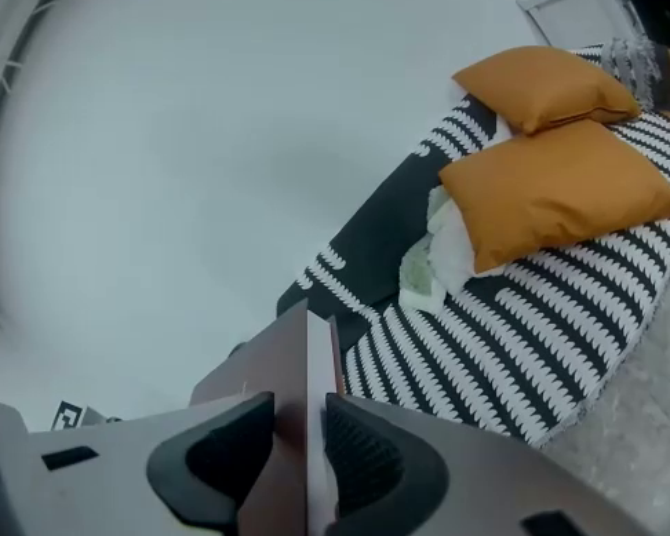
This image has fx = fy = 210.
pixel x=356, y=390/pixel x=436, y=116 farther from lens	Pixel x=436, y=116.
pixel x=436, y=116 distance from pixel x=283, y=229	73.3 cm.
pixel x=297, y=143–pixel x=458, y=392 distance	84.1 cm.
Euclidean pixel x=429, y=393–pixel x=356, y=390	24.1 cm.
